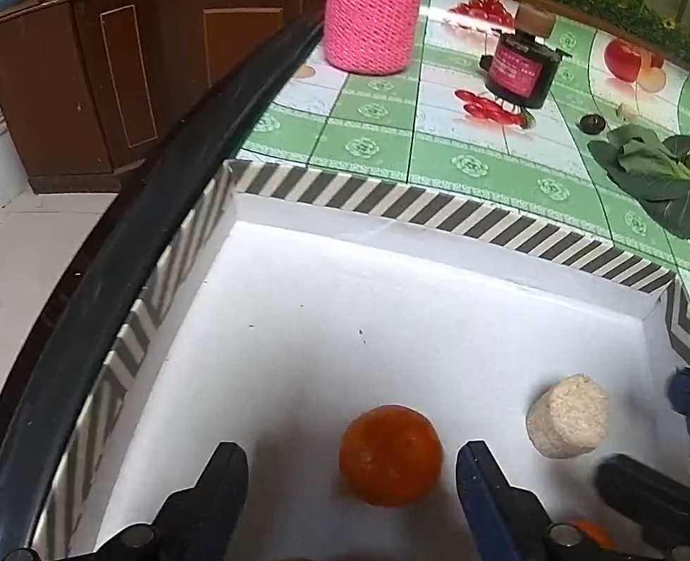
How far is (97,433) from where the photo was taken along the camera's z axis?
112 millimetres

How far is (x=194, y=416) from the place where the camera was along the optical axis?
14.3 centimetres

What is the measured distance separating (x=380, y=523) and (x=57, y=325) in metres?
0.159

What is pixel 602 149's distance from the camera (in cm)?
29.9

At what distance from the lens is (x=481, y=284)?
195 millimetres

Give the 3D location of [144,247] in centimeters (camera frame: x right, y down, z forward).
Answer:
(-9.4, -1.8, 19.0)

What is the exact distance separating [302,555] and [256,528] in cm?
1.7

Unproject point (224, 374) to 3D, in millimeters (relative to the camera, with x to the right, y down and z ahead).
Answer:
(-45, 34, 156)

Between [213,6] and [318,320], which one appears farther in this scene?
[213,6]

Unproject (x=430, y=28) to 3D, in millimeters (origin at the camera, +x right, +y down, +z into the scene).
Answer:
(93, -286, 422)

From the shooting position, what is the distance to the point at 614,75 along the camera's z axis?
1.323 ft

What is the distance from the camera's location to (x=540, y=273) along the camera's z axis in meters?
0.189

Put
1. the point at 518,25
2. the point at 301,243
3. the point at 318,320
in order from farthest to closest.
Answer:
the point at 518,25 > the point at 301,243 > the point at 318,320

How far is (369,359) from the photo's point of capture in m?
0.166

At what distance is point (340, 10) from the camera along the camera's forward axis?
11.70 inches

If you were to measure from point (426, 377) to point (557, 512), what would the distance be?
7.4cm

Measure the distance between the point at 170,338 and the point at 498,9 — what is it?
479 millimetres

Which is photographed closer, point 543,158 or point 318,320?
point 318,320

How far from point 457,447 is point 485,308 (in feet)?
0.221

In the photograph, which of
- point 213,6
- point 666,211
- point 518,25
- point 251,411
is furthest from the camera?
point 213,6

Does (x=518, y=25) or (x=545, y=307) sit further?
(x=518, y=25)

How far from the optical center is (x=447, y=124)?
0.294m

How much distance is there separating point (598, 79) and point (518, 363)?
1.388 feet
